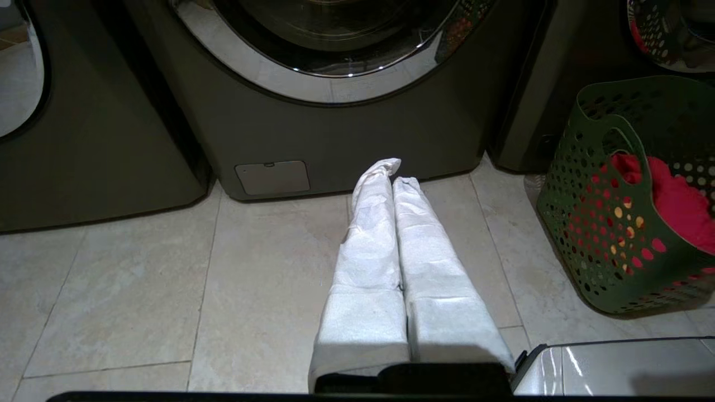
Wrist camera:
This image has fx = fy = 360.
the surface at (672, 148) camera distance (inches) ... 31.3
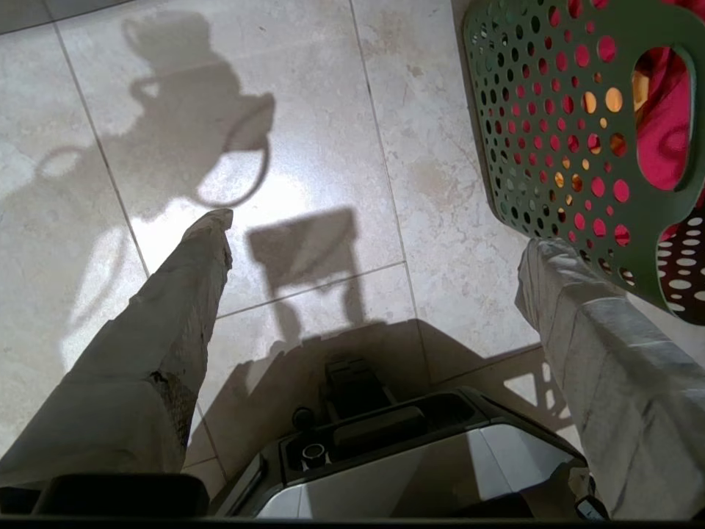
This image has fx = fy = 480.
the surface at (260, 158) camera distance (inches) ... 26.1
